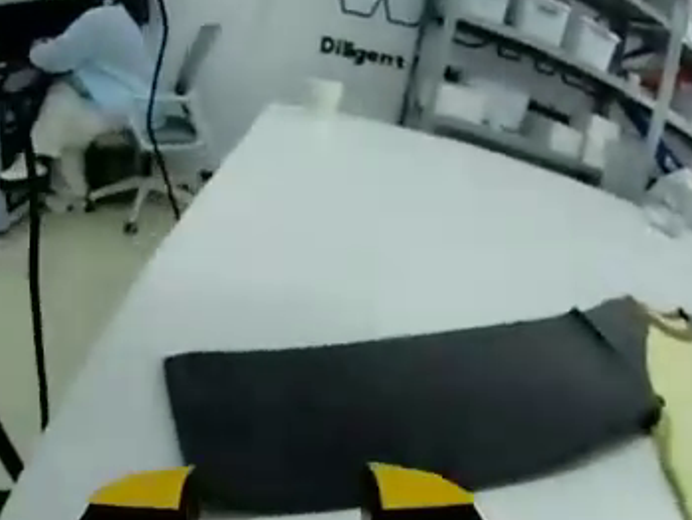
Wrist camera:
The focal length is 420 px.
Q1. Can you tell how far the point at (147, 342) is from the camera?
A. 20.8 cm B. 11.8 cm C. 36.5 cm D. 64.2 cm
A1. A. 20.8 cm

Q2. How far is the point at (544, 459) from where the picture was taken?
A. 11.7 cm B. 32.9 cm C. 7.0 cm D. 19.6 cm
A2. D. 19.6 cm

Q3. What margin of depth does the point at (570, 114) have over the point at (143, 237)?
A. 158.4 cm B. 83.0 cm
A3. B. 83.0 cm

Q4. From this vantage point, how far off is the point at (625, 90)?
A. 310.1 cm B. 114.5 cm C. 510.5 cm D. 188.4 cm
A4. D. 188.4 cm

